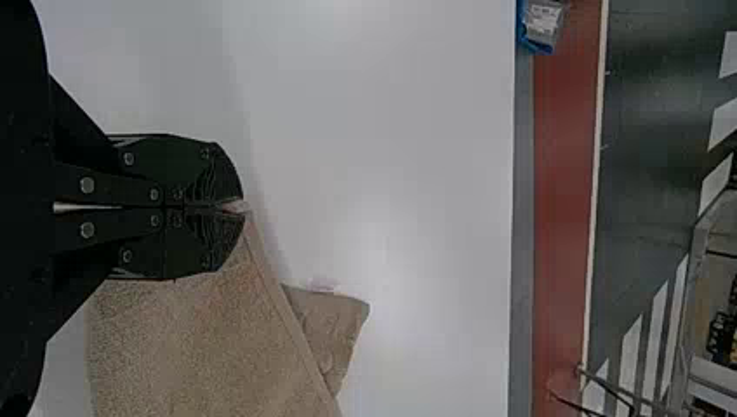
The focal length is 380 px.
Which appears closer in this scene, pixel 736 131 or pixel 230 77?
pixel 230 77

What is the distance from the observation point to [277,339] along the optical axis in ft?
0.950

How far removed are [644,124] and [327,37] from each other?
3.843m

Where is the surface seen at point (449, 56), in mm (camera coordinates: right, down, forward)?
(80, -150, 373)

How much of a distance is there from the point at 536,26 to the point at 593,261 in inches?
79.74

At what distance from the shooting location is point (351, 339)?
0.337 m

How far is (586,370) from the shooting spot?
3.166m

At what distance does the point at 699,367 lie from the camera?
5.823 meters

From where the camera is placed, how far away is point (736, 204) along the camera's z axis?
6514 millimetres

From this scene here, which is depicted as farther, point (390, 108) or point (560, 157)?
point (560, 157)

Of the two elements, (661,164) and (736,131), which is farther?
(736,131)

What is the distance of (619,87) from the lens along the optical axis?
2759 mm

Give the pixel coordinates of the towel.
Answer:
[200, 346]

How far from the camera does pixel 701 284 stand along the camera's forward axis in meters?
5.909

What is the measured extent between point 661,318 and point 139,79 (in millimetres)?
6199

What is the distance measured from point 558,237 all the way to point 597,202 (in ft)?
2.027

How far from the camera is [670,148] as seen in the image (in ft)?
12.703

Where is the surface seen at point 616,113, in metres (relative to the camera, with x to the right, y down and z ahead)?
(1.848, -0.697, 2.786)
